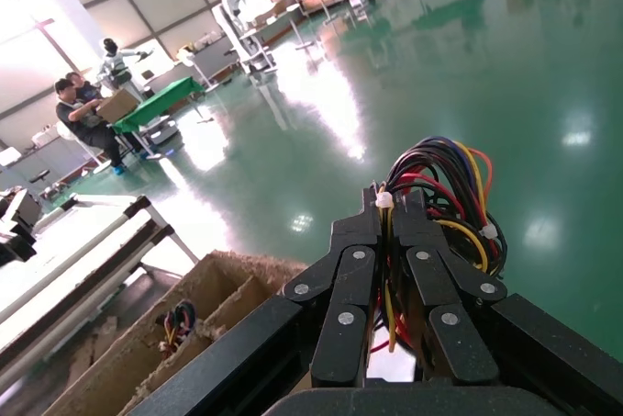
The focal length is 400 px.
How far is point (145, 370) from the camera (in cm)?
52.9
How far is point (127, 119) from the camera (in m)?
4.96
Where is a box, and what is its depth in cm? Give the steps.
Location: (121, 103)
Edge pixels: (102, 117), (131, 95)
Apparent size = sqrt((131 - 102)**2 + (117 - 95)**2) = 36 px
Actual size ~ 43.7 cm
Distance from the camera = focal length * actual size / apparent size = 400 * 43.7 / 36 = 485.6 cm
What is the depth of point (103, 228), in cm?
116.5
